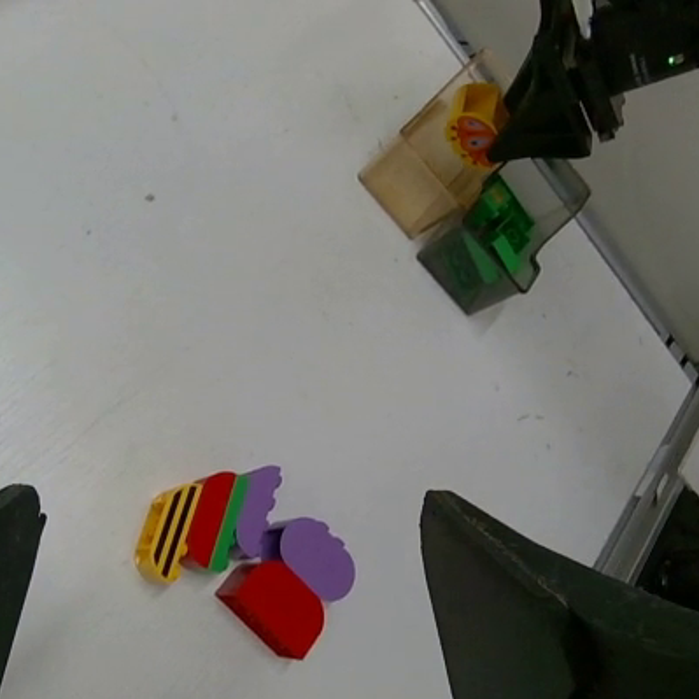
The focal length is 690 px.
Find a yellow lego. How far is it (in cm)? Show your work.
Location: (162, 547)
Edge pixels: (154, 580), (176, 488)
Apparent span = sqrt((176 - 154)^2 + (580 - 488)^2) = 95 px
Real span: about 5.6 cm
Depth = focal length * real span / apparent span = 690 * 5.6 / 95 = 40.7 cm
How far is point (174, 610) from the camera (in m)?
0.44
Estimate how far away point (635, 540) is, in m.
0.64
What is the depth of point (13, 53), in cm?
46.7
